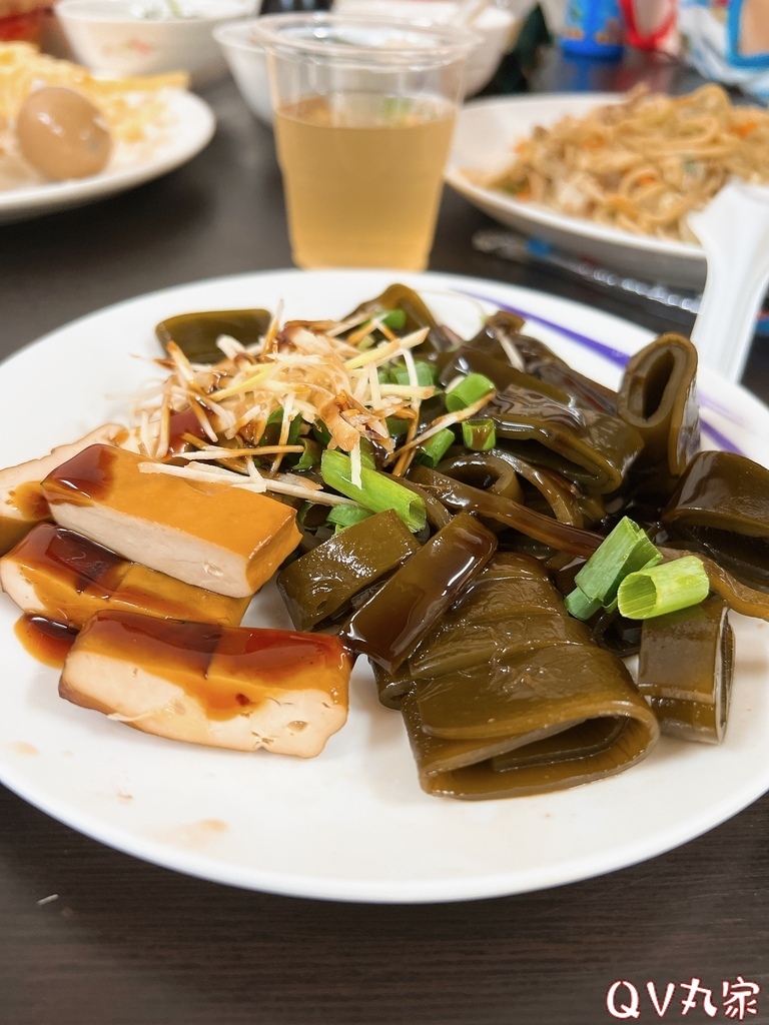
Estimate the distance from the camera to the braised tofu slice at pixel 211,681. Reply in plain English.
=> Close to 24.4 cm.
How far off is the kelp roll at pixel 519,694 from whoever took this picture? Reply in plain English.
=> Roughly 24.7 cm.
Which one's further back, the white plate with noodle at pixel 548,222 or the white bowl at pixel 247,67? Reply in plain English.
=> The white bowl.
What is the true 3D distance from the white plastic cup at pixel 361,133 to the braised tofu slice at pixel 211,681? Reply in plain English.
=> About 23.9 cm, straight-line.
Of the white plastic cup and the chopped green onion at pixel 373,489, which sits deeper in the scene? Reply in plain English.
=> The white plastic cup is further away.
